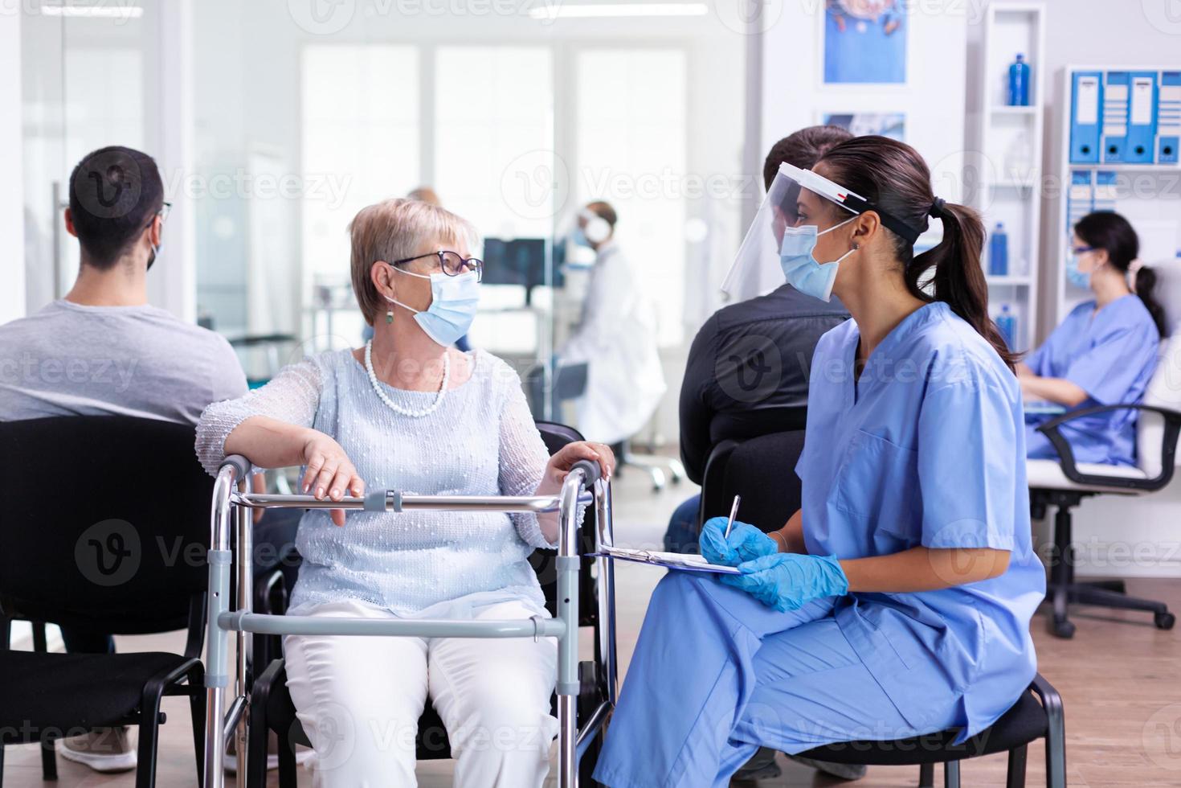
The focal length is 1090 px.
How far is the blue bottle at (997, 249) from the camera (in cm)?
418.8
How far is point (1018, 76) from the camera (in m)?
4.102
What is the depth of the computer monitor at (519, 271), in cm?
450.8
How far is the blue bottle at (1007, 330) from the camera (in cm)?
419.5
